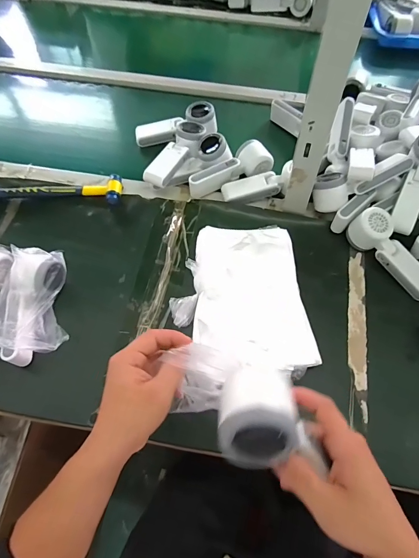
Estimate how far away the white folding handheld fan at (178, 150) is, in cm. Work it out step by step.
Edges: (200, 124), (155, 187)
True span ≈ 14.8 cm
Span in the image = √((200 - 155)² + (187 - 124)²) = 77 px
Focal length ≈ 330 px
Distance from the camera = focal length × true span / span in the image = 330 × 14.8 / 77 = 63.4 cm
